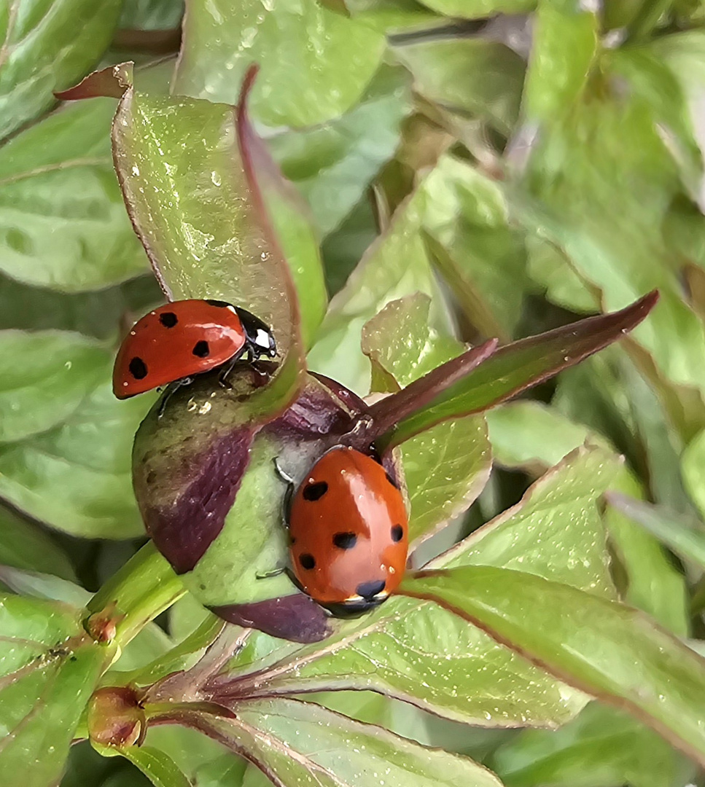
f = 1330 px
1. To grasp the purple tinged leaf located at x=207, y=214, what opening width is needed (mm)? No need to be exact. Just the number.
5
2. At what distance from the camera does the purple tinged leaf located at x=207, y=214 appear (mm)? No need to be exact. Just the number.
53
